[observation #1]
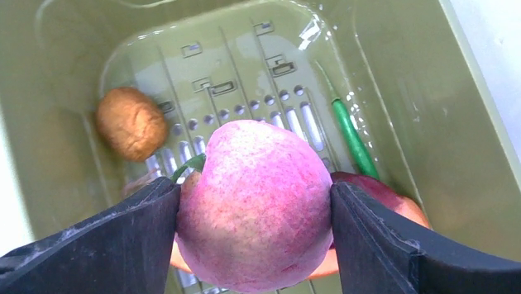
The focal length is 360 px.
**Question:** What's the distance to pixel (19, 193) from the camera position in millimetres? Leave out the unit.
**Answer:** 188

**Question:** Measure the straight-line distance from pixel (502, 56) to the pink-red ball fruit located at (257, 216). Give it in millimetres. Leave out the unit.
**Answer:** 365

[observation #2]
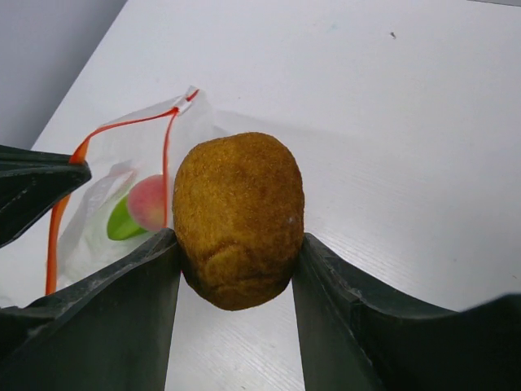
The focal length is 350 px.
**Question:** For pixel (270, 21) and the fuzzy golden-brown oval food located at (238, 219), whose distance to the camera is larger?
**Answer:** pixel (270, 21)

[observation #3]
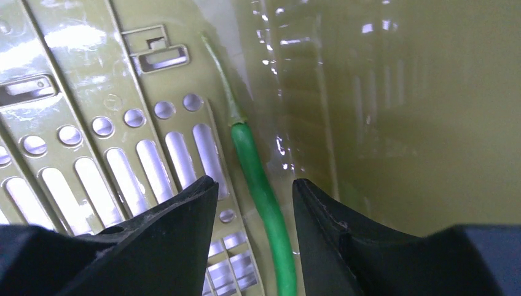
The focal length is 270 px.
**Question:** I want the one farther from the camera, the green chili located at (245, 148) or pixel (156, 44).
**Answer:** green chili located at (245, 148)

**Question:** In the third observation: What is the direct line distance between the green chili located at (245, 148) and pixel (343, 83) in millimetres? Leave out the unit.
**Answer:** 65

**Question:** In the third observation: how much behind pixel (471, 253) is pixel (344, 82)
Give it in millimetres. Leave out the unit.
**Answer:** 80

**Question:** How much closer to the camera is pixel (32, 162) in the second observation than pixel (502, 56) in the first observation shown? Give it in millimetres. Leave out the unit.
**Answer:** 124

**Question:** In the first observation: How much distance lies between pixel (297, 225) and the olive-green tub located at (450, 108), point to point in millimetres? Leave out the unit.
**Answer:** 176

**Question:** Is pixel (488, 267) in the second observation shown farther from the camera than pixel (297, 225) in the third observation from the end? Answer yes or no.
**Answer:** yes

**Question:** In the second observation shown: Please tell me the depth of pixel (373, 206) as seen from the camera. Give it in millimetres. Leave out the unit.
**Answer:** 417

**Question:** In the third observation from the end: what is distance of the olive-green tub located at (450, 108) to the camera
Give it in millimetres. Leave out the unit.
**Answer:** 244

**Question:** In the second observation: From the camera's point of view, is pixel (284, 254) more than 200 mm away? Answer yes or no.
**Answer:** no

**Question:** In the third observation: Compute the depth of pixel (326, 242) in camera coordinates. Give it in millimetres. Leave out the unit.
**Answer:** 80

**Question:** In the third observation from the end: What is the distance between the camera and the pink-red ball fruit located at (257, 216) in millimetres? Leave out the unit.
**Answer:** 120

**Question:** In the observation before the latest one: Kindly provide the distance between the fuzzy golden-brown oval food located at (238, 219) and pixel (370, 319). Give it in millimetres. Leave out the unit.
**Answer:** 61

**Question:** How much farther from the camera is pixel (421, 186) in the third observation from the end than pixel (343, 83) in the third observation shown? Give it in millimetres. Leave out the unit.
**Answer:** 195

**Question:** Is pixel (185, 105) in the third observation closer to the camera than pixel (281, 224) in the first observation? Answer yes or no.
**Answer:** no

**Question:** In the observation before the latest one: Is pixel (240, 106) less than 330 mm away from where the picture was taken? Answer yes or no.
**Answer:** no

